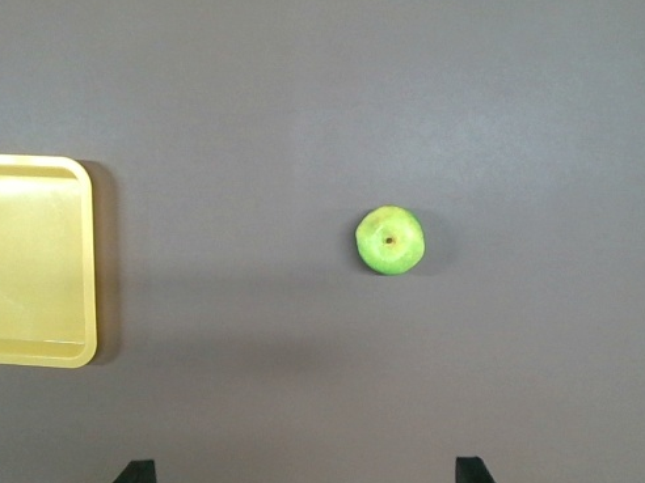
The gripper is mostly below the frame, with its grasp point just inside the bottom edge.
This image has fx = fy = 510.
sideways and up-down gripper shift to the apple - right 7 cm, up 7 cm
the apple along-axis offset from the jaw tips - 39 cm
